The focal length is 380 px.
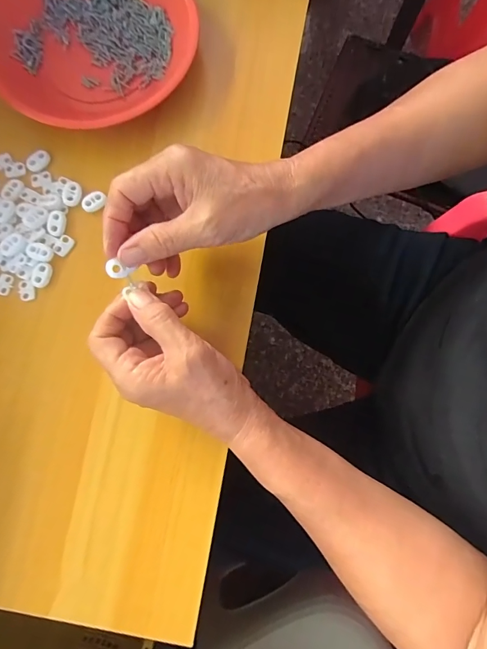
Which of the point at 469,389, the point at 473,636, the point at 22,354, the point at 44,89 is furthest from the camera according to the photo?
the point at 44,89

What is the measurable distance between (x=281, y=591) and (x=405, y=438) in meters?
0.37

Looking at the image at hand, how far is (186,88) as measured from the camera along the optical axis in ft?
1.23

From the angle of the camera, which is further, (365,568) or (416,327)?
(416,327)

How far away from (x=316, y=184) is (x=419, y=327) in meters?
0.20

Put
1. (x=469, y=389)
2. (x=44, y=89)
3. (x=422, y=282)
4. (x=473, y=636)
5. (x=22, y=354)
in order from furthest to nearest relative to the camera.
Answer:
(x=422, y=282)
(x=44, y=89)
(x=22, y=354)
(x=469, y=389)
(x=473, y=636)

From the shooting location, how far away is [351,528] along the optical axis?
258mm

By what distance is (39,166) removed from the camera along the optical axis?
0.35 m

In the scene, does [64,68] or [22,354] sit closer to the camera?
[22,354]

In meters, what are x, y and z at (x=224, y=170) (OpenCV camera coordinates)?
(-0.013, -0.100, 0.246)

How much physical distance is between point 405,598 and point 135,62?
0.49m

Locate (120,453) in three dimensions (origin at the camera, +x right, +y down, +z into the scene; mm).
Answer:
(-100, 105, 310)

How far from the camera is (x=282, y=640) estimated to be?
55.2 cm

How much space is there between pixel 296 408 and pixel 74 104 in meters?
0.67

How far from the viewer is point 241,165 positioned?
0.26 m

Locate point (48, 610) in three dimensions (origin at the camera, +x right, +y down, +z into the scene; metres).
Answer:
(-0.147, 0.216, 0.286)

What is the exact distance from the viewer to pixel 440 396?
324 millimetres

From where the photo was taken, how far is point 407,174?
1.005 ft

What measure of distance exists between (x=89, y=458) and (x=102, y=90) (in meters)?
0.34

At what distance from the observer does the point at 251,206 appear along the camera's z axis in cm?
25.1

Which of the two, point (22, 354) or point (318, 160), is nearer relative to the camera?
point (318, 160)

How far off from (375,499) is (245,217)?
0.22 meters

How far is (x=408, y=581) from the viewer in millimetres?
246
